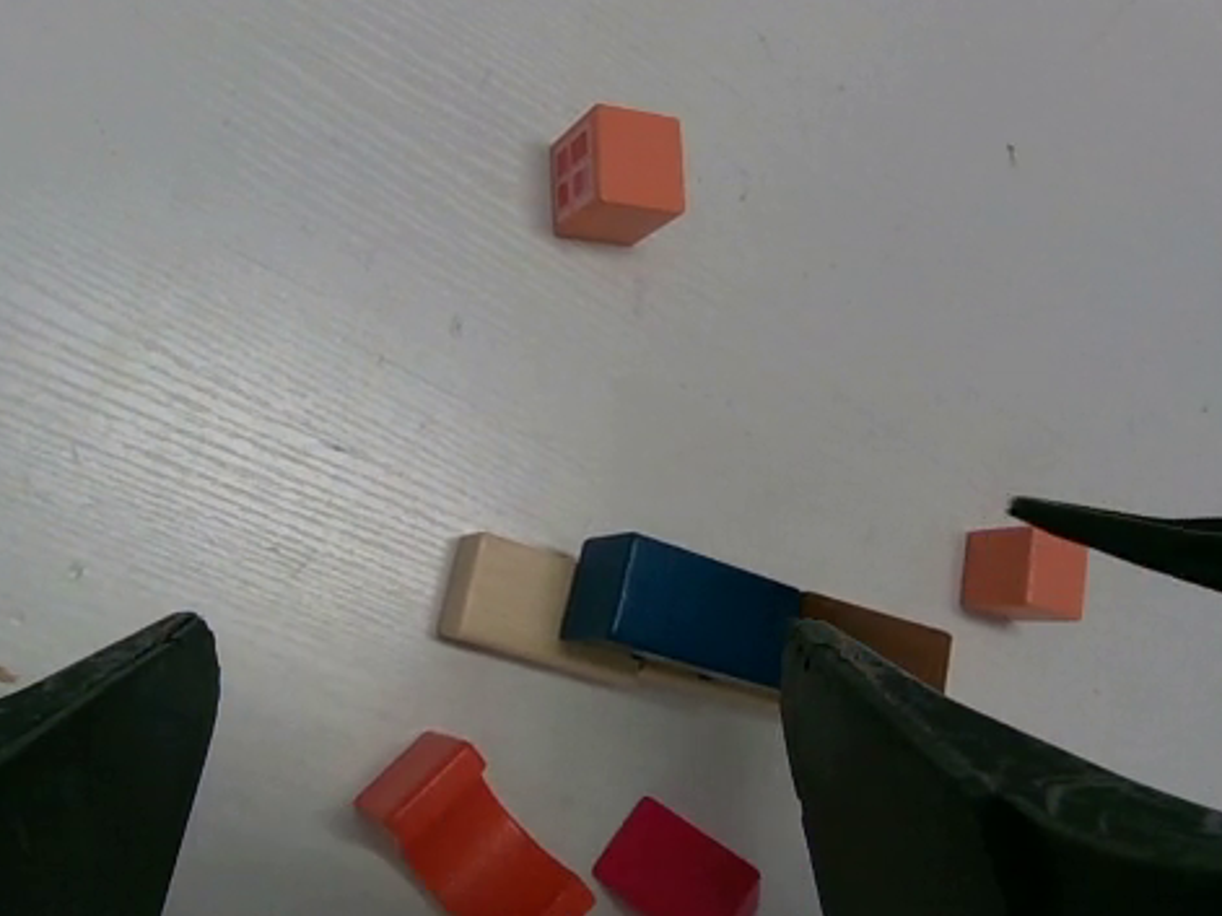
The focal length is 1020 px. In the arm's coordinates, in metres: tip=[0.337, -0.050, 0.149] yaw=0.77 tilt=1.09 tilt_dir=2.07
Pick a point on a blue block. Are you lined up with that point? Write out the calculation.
Blue block: at (657, 600)
Where the gripper would land, going straight down: (275, 652)
Offset right in the image ~ 0.090 m
Offset up in the image ~ 0.013 m
Image right, in the arm's axes = (cos(yaw), sin(yaw)) = (cos(0.77), sin(0.77)) = (0.718, 0.696)
Image up, in the arm's axes = (-sin(yaw), cos(yaw)) = (-0.696, 0.718)
Move = offset right * image right + offset up * image up = 0.090 * (0.718, 0.696) + 0.013 * (-0.696, 0.718) = (0.056, 0.072) m
New position = tip + move = (0.337, -0.050) + (0.056, 0.072) = (0.393, 0.022) m
Distance to move = sqrt(0.056**2 + 0.072**2) = 0.091 m
Lined up (within 0.02 m)? 0.091 >= 0.02, so no
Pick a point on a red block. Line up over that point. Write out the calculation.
Red block: at (681, 878)
Where the gripper would land, going straight down: (275, 652)
Offset right in the image ~ 0.117 m
Offset up in the image ~ -0.065 m
Image right, in the arm's axes = (cos(yaw), sin(yaw)) = (cos(0.77), sin(0.77)) = (0.718, 0.696)
Image up, in the arm's axes = (-sin(yaw), cos(yaw)) = (-0.696, 0.718)
Move = offset right * image right + offset up * image up = 0.117 * (0.718, 0.696) + (-0.065) * (-0.696, 0.718) = (0.129, 0.035) m
New position = tip + move = (0.337, -0.050) + (0.129, 0.035) = (0.466, -0.015) m
Distance to move = sqrt(0.129**2 + 0.035**2) = 0.134 m
Lined up already (within 0.02 m)? 0.134 >= 0.02, so no
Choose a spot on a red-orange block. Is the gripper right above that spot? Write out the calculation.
Red-orange block: at (616, 164)
Where the gripper would land, going straight down: (275, 652)
Offset right in the image ~ 0.083 m
Offset up in the image ~ 0.141 m
Image right, in the arm's axes = (cos(yaw), sin(yaw)) = (cos(0.77), sin(0.77)) = (0.718, 0.696)
Image up, in the arm's axes = (-sin(yaw), cos(yaw)) = (-0.696, 0.718)
Move = offset right * image right + offset up * image up = 0.083 * (0.718, 0.696) + 0.141 * (-0.696, 0.718) = (-0.039, 0.159) m
New position = tip + move = (0.337, -0.050) + (-0.039, 0.159) = (0.298, 0.109) m
Distance to move = sqrt((-0.039)**2 + 0.159**2) = 0.164 m
Lined up (within 0.02 m)? 0.164 >= 0.02, so no
